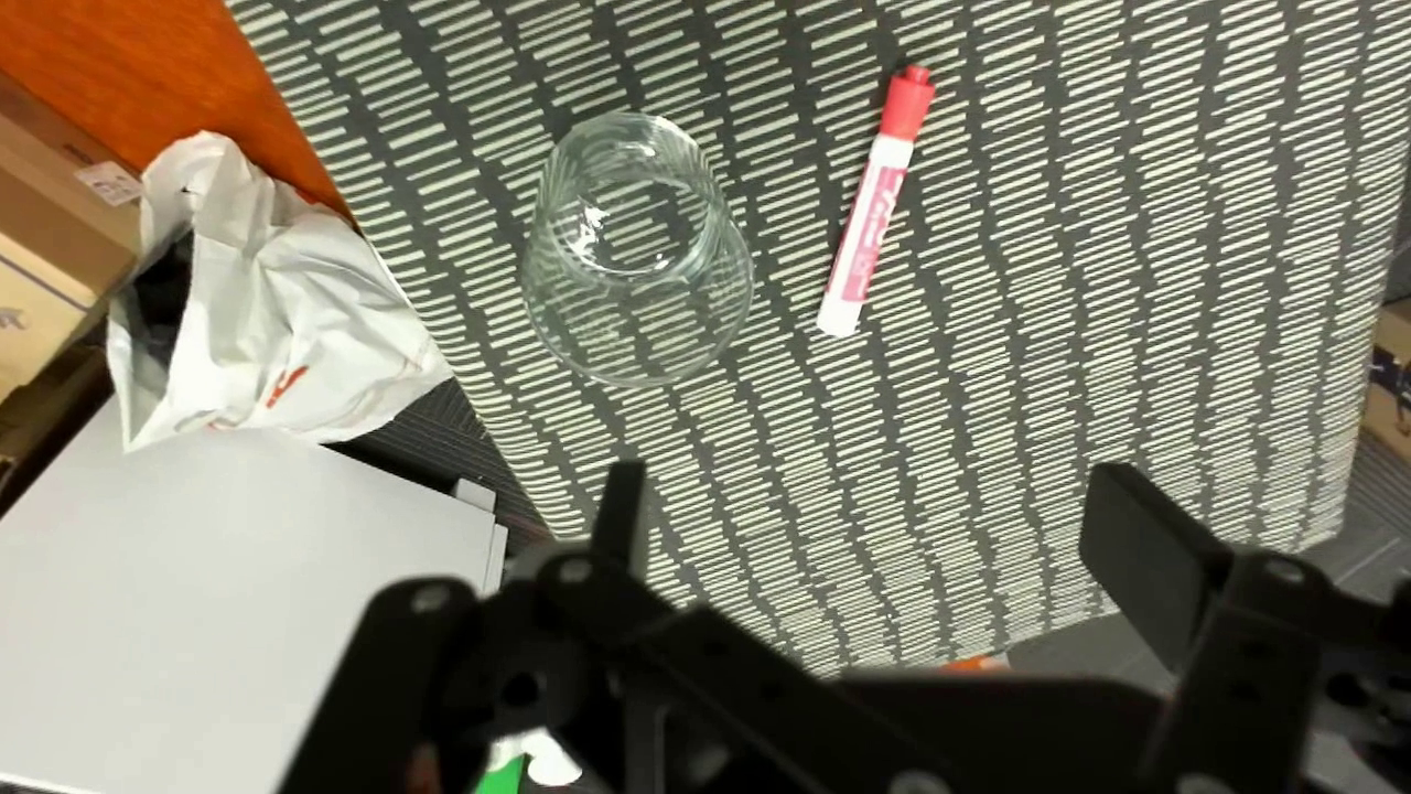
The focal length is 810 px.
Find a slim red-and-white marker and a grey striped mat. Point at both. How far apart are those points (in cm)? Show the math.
Slim red-and-white marker: pixel (876, 204), depth ≈ 35.0 cm
Grey striped mat: pixel (937, 397), depth ≈ 43.2 cm
Offset in the image plane ≈ 9.7 cm
Depth offset = 43.2 − 35.0 = 8.2 cm
Total distance = √(offset in the image plane² + depth offset²) = √(9.7² + 8.2²) = 12.7 cm
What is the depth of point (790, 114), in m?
0.341
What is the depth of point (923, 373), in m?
0.421
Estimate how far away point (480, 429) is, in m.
1.063
